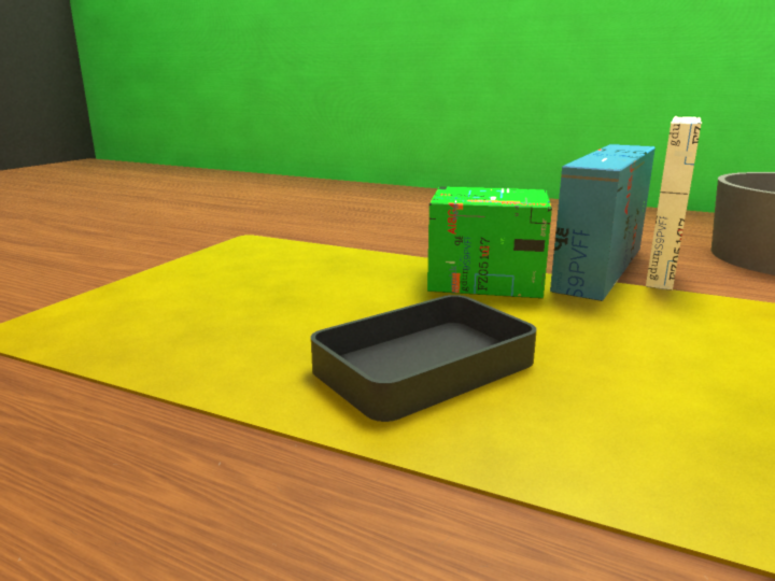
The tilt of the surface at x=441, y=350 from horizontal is 0°.
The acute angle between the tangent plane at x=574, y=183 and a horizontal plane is 90°.
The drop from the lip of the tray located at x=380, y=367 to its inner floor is 0.7 inches.
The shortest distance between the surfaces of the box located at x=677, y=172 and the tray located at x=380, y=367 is 6.0 inches.
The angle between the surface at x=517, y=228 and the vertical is 0°.
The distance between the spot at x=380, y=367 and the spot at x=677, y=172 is 9.7 inches.
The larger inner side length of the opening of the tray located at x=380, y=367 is 4.0 inches.
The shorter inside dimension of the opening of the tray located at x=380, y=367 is 2.5 inches.
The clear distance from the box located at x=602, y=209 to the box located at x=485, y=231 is 0.2 inches.
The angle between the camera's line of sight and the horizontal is 20°.
